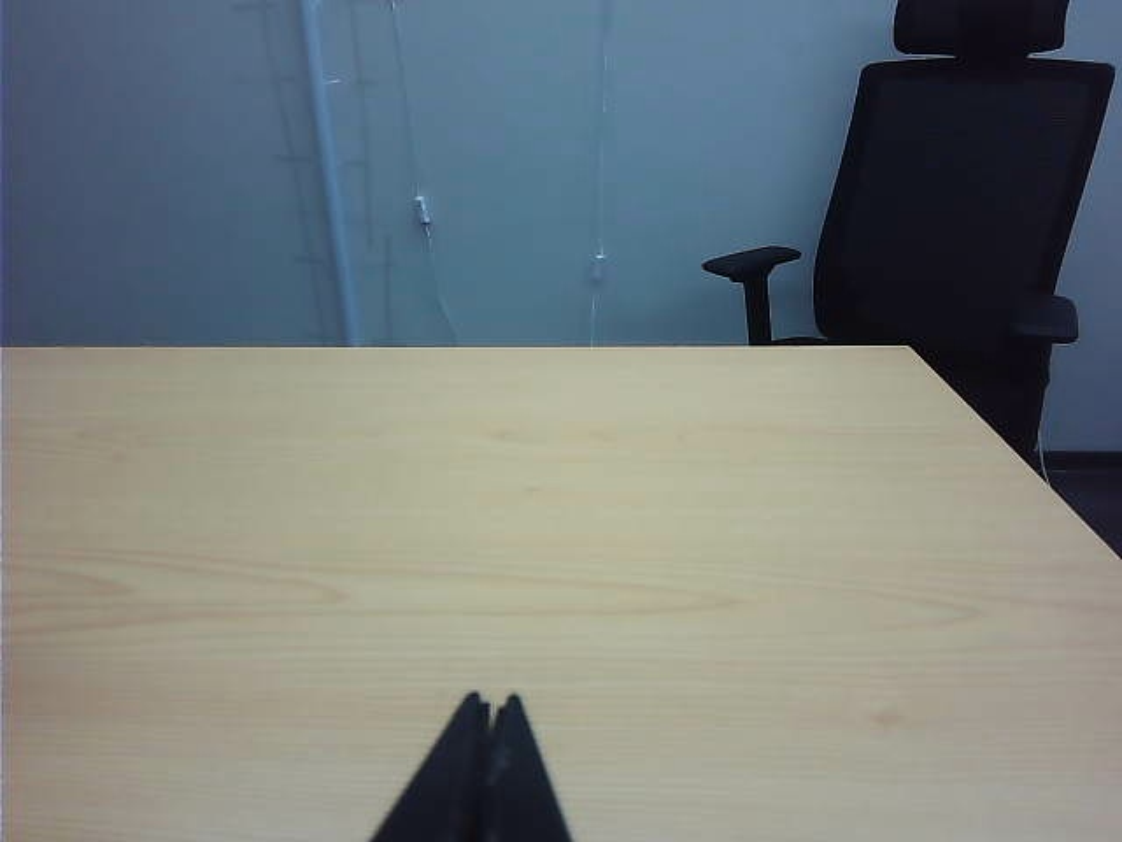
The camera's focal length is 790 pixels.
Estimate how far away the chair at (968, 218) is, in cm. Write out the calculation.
Physical span ≈ 43.4 cm
Edge pixels: (833, 200), (1069, 232)
Span in pixels = sqrt((1069 - 833)^2 + (232 - 200)^2) = 238 px
Depth = focal length * physical span / span in pixels = 790 * 43.4 / 238 = 144.1 cm
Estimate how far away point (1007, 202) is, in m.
1.377
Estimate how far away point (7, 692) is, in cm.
34.3
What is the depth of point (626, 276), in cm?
183.9
